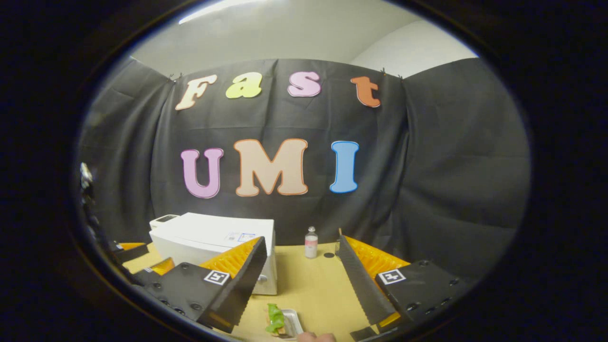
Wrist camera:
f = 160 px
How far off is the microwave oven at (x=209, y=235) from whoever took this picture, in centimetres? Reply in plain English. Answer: The camera is separated from the microwave oven at (x=209, y=235) by 38.6 centimetres.
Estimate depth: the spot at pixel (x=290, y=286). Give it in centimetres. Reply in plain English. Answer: From the lens, the spot at pixel (x=290, y=286) is about 43.1 centimetres away.
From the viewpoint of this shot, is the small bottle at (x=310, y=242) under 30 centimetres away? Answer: no
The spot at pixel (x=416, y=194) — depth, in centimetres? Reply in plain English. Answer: The spot at pixel (x=416, y=194) sits 67.5 centimetres from the camera.
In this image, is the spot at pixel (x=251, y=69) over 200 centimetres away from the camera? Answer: no
